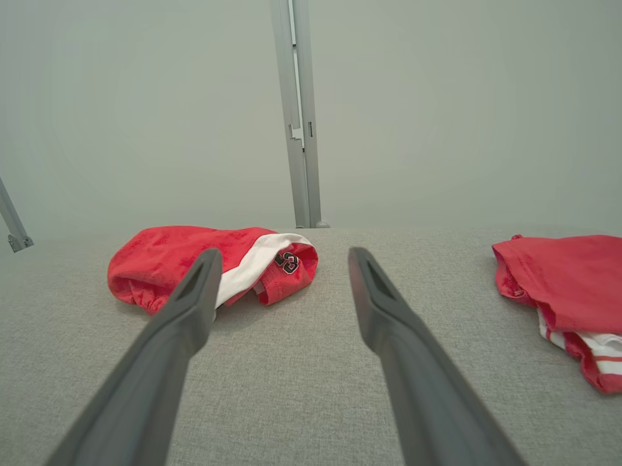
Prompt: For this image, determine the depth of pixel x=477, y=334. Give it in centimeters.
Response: Close to 29.7 cm.

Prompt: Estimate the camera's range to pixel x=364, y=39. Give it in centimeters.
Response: Looks like 68.8 cm.

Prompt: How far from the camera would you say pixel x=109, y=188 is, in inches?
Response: About 35.4 in from the camera.

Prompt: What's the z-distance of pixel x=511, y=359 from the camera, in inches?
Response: About 10.7 in from the camera.

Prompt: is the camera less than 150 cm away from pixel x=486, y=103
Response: yep

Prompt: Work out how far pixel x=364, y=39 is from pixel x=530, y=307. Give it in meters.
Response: Estimated: 0.611 m.

